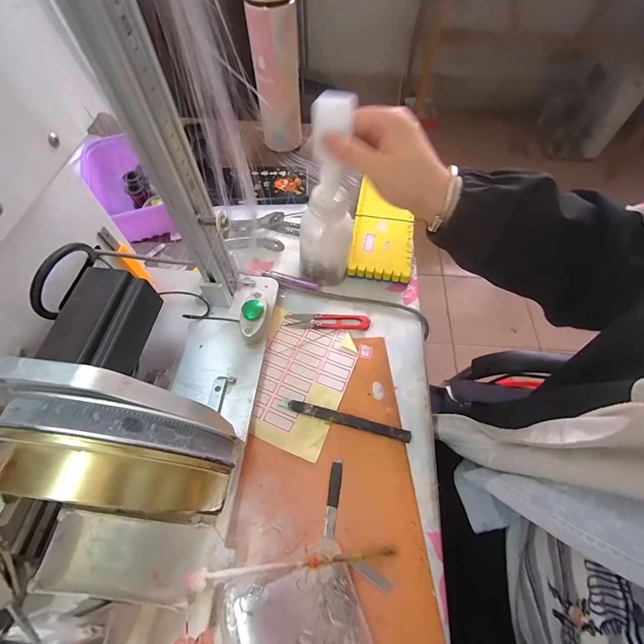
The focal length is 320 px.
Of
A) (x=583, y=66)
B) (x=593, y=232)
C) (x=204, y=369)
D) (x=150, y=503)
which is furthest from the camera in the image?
(x=583, y=66)

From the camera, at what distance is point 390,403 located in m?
0.34

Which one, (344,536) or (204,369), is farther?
(204,369)

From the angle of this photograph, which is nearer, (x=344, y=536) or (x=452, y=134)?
(x=344, y=536)

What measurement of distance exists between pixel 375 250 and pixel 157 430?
0.34 meters

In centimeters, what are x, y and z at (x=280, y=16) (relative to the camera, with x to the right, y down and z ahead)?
(-5.2, -38.4, 40.2)

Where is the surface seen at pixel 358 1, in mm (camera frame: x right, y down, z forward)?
(161, -1431, 1424)

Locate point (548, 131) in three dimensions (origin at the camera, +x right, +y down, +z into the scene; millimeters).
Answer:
(1255, -1054, 1766)

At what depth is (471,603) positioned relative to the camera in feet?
1.05

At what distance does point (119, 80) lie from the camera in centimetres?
18.0

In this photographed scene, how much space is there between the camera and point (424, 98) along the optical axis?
178.1 cm

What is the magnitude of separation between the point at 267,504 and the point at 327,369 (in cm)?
14.5

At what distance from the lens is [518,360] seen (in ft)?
1.57

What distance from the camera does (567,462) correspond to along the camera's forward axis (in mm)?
213

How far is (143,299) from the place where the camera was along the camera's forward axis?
0.29m

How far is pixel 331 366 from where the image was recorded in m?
0.36

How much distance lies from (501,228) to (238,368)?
28.9 cm

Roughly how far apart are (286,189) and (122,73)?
0.33 meters

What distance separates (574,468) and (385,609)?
0.19 meters

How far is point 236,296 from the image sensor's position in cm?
39.0

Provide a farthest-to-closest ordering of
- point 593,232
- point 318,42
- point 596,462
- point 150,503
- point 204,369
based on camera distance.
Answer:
point 318,42 > point 204,369 > point 593,232 > point 596,462 > point 150,503

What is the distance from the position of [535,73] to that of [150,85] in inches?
77.46

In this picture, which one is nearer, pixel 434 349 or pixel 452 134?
pixel 434 349
